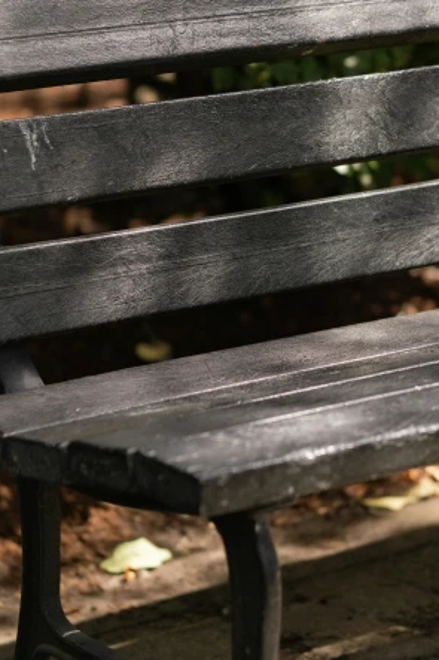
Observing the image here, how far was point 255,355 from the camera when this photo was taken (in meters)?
4.19

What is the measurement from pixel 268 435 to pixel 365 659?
5.37ft

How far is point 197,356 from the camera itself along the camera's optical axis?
420cm

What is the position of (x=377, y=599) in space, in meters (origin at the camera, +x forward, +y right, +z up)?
(5.22, 0.29, -0.49)

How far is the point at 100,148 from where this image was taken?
13.9ft

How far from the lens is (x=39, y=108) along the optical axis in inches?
448

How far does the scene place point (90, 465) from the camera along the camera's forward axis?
129 inches

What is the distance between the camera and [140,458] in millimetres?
3156

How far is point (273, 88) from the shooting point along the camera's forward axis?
4.48 meters

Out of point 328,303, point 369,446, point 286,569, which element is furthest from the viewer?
point 328,303

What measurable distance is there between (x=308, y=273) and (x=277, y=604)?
4.16 feet

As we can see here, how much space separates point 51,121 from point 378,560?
163 centimetres

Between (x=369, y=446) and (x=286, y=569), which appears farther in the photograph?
(x=286, y=569)

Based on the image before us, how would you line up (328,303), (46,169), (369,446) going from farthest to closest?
(328,303) → (46,169) → (369,446)

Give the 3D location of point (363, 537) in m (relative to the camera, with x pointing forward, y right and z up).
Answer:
(5.71, 0.29, -0.41)

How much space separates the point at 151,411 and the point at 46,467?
26 cm

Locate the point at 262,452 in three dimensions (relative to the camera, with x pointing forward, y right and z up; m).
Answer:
(3.14, 0.05, -0.13)

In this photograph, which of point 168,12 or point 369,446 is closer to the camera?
point 369,446

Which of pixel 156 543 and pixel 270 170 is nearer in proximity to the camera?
pixel 270 170

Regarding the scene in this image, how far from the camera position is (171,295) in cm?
433

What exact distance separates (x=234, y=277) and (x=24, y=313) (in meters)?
0.45

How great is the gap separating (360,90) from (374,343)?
59 cm

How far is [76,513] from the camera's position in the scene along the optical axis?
5.84 m
